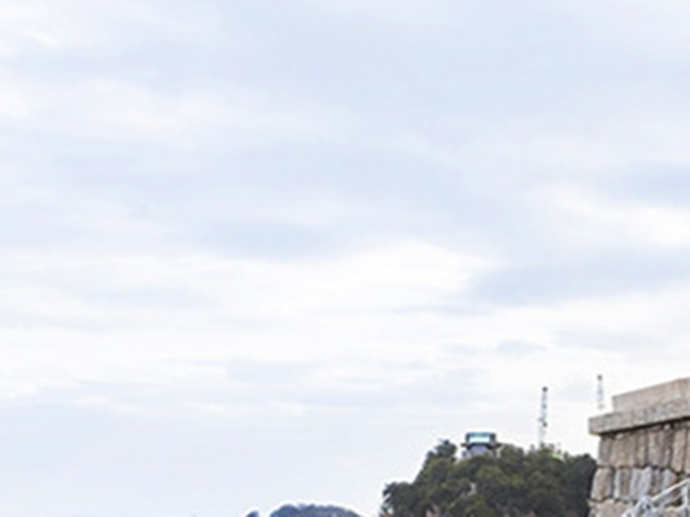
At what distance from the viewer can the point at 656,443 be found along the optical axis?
16.4 m

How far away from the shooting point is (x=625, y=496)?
16.8 m

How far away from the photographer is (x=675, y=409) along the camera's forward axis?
51.0ft

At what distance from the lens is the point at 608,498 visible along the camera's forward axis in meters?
17.5
